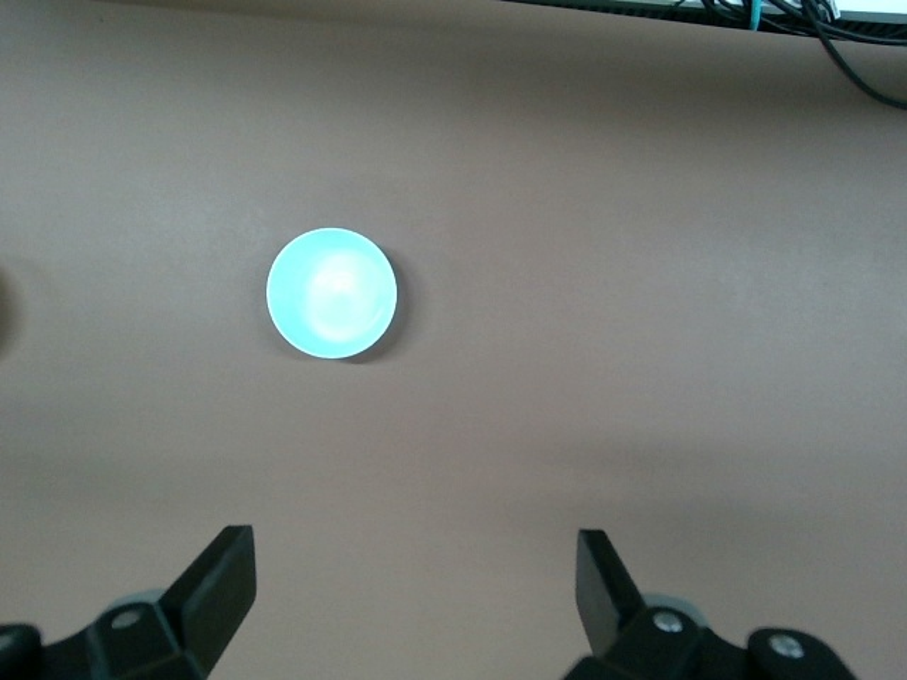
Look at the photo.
The estimated depth of the blue bowl from the camera is 0.54 meters.
To grasp the blue bowl, the gripper must open about 0.12 meters.
